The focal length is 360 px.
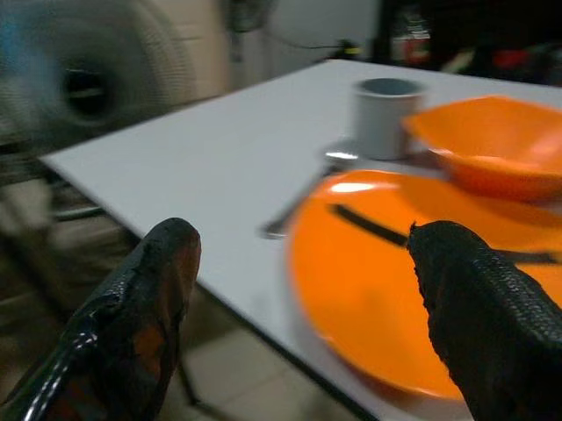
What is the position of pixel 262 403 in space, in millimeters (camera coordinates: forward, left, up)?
(853, 47, -476)

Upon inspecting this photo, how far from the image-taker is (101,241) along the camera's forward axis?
2.881 ft

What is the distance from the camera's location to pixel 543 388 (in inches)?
2.20

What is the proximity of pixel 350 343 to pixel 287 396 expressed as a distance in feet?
2.451

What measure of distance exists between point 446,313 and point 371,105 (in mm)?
365

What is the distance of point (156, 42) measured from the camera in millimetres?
874

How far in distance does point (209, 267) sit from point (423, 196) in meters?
0.217

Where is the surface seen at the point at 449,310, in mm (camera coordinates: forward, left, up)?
(78, -37, -23)

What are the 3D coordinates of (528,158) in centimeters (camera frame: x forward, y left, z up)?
(38.2, -26.6, 5.2)

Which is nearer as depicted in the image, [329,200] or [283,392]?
[329,200]

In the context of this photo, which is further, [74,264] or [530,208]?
[74,264]

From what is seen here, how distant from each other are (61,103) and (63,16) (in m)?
0.190

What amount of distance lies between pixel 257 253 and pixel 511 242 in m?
0.213

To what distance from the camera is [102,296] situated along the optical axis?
0.064 m

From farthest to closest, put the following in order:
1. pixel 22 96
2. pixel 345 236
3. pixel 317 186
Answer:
pixel 22 96, pixel 317 186, pixel 345 236

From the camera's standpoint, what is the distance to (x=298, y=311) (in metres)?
0.258

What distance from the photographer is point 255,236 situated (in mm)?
333

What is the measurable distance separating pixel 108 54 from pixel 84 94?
10.9cm

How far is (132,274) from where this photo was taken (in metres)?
0.070

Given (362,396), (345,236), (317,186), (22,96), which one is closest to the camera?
(362,396)

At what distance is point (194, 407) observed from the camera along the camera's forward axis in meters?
0.864

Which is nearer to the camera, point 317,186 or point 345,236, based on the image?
point 345,236

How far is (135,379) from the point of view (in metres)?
0.064
